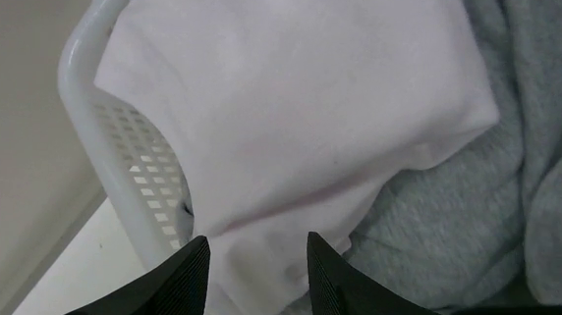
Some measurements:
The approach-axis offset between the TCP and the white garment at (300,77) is 4 centimetres.
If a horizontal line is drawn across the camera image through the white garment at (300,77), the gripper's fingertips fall below it.
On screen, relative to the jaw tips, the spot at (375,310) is lower.
